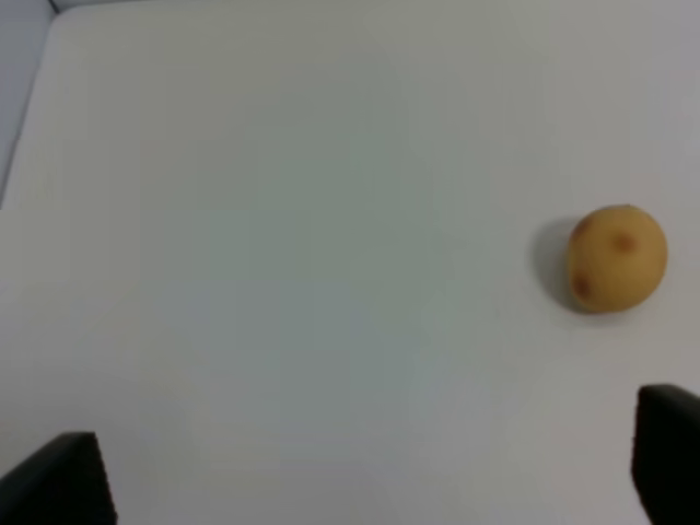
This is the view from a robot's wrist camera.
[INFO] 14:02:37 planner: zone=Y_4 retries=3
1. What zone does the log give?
The log gives the zone as Y_4.
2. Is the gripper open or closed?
Open.
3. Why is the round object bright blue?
It's yellowish-brown, not blue.
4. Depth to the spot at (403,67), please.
56.8 centimetres
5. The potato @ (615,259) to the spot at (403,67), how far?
26.1 centimetres
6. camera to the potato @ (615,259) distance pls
39.8 centimetres
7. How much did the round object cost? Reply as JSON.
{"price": null, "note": "can't tell from the photo"}
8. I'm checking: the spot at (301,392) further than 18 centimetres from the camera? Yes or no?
yes
